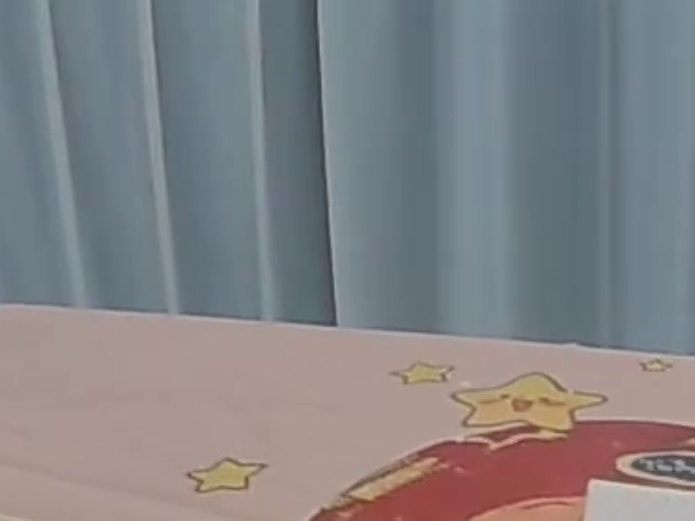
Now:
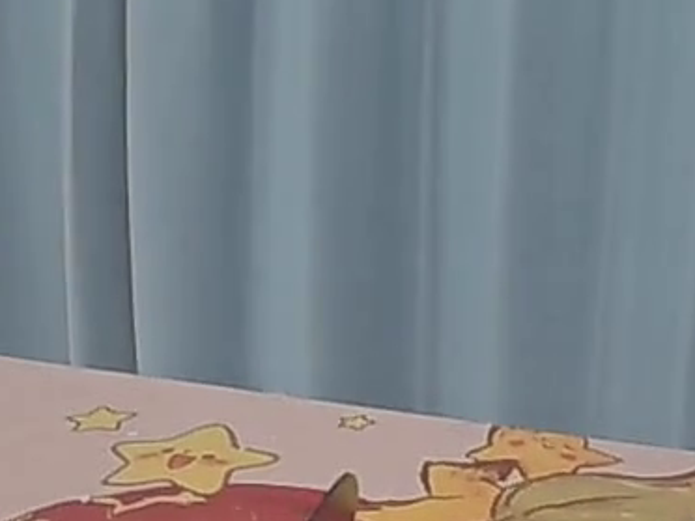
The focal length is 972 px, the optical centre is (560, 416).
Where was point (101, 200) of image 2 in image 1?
[294, 180]
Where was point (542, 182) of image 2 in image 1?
out of view
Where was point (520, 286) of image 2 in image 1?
out of view
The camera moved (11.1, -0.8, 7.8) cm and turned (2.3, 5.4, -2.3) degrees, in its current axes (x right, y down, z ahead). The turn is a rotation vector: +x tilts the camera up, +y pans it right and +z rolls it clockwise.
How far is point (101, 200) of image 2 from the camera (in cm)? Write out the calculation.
Match in image 1: (294, 180)
Lens distortion: too large to triangulate
Depth by eye ≈ 106.6 cm
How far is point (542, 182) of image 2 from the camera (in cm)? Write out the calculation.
Match in image 1: out of view, so can't triangulate
Depth by eye ≈ 97.2 cm
